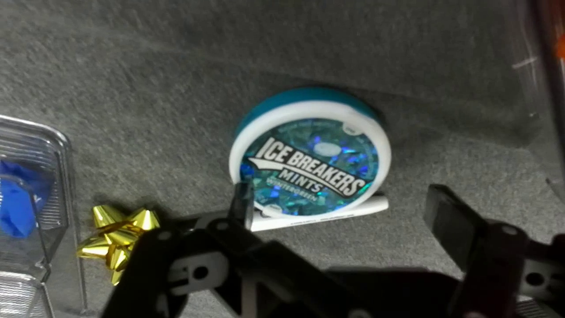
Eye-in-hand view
Judging from the image, how far is the white pen seen at <317, 217> from the spot at <471, 51>?
(1) 201 mm (2) 111 mm
=> (2) 111 mm
Estimate the camera's range to the white pen seen at <317, 217>.
(1) 188 mm (2) 549 mm (3) 321 mm (4) 110 mm
=> (1) 188 mm
Let me know the depth of the spot at <141, 63>.
(1) 200 mm (2) 421 mm (3) 290 mm (4) 138 mm
=> (4) 138 mm
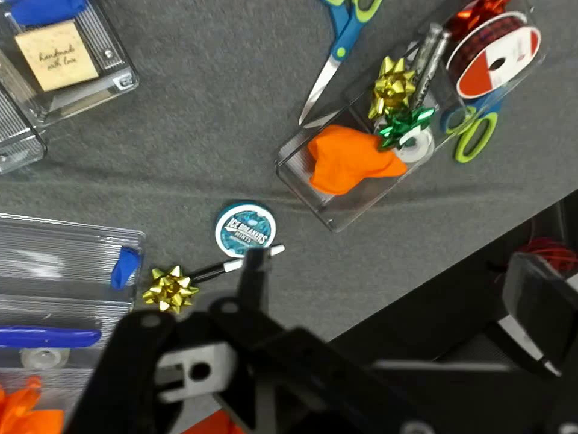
Judging from the image, how far is the spot at <85, 307> from the spot at <545, 309>?
(1) 285 mm (2) 539 mm
=> (2) 539 mm
Estimate the camera's range to the spot at <545, 309>.
(1) 73 mm (2) 132 mm
=> (2) 132 mm
Let me know the depth of the spot at <495, 131>.
(1) 1350 mm (2) 907 mm (3) 610 mm (4) 2009 mm
=> (3) 610 mm
